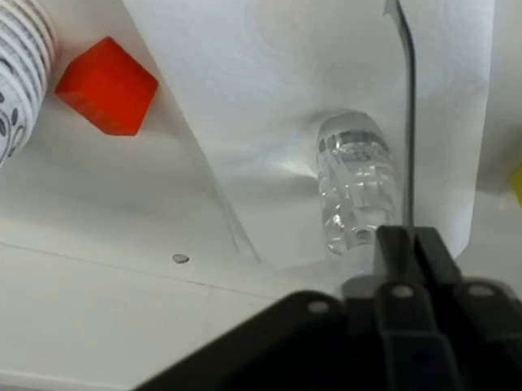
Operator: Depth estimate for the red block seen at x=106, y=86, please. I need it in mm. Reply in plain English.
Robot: The estimated depth of the red block seen at x=106, y=86 from the camera is 324 mm.
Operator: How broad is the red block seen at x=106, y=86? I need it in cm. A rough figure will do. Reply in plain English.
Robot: The red block seen at x=106, y=86 measures 5 cm across.
